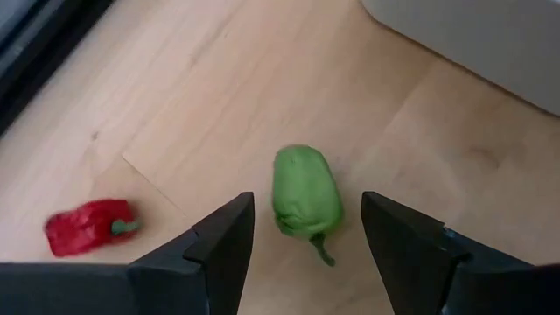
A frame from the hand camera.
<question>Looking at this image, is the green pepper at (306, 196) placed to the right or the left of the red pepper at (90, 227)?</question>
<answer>right</answer>
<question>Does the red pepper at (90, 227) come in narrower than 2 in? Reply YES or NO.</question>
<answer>YES</answer>
